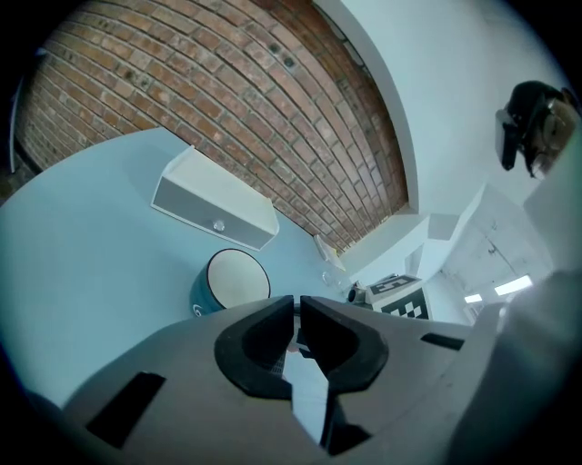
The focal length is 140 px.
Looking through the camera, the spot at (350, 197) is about twenty-seven inches away.
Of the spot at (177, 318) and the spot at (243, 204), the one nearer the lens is the spot at (177, 318).
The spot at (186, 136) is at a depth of fourteen inches.
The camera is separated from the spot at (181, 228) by eight inches.
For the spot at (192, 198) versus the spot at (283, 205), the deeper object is the spot at (283, 205).
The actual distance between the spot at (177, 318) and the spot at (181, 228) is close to six inches.
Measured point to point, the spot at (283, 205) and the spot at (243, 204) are fifteen inches apart.
